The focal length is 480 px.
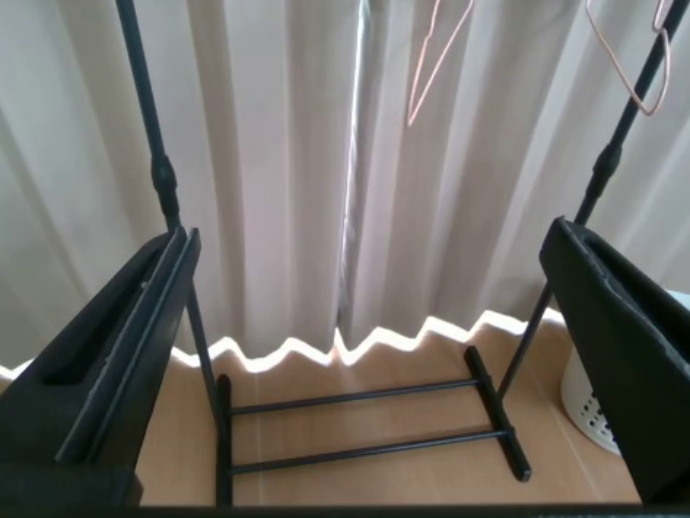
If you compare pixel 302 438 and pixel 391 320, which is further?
pixel 391 320

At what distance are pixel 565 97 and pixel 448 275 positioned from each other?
1.945 ft

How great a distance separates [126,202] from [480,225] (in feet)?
2.84

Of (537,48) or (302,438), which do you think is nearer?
(537,48)

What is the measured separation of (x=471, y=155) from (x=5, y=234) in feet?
3.49

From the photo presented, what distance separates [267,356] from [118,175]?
71.5 cm

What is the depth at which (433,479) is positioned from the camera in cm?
122.0

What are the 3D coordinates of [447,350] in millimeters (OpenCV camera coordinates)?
(325, 293, 1530)

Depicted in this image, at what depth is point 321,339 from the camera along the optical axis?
1432 millimetres

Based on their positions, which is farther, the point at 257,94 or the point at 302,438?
the point at 302,438

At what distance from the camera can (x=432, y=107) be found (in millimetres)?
980

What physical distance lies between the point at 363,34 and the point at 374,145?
0.708 feet

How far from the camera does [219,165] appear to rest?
0.99 metres

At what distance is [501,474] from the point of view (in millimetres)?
1236

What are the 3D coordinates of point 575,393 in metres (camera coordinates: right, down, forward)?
(0.625, 0.365, 1.300)

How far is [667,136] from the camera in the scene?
114.1cm

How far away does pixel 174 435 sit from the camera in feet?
4.15

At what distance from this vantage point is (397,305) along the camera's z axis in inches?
56.22

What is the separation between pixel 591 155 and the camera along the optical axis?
114.9cm

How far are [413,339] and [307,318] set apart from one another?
0.36m

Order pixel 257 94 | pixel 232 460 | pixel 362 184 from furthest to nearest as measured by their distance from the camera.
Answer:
1. pixel 232 460
2. pixel 362 184
3. pixel 257 94

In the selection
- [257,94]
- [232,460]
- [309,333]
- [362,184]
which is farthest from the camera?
[309,333]

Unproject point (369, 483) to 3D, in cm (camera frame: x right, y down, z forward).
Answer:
(6.2, 57.0, 120.4)
